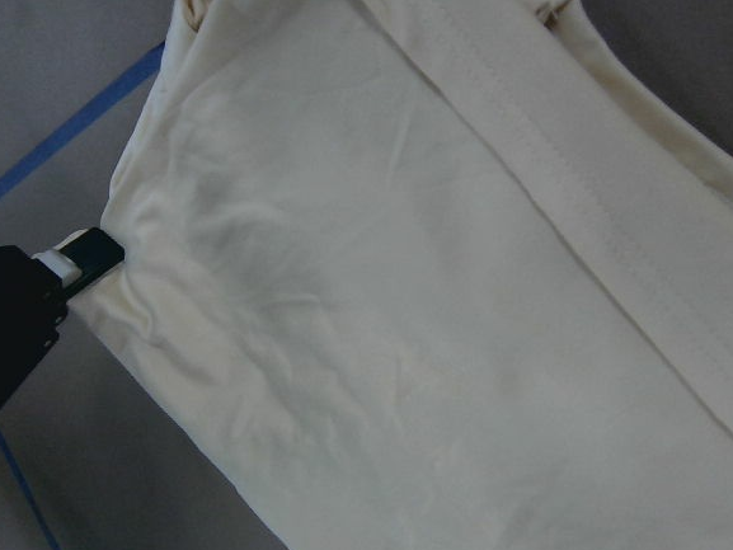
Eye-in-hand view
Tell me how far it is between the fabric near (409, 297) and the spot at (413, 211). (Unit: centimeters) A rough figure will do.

The Euclidean distance from the fabric near (409, 297) to the spot at (413, 211) measures 4 centimeters.

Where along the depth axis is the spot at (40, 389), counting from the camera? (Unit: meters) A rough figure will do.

The camera sees the spot at (40, 389) at a depth of 0.41 meters.

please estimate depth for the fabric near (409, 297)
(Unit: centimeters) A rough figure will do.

The camera is separated from the fabric near (409, 297) by 26 centimeters.

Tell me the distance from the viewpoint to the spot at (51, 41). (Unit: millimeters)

From the viewpoint of this photo, the spot at (51, 41) is 320 millimeters away.

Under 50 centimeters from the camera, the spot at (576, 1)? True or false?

true

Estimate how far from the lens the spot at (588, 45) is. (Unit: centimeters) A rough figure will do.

The spot at (588, 45) sits 20 centimeters from the camera.

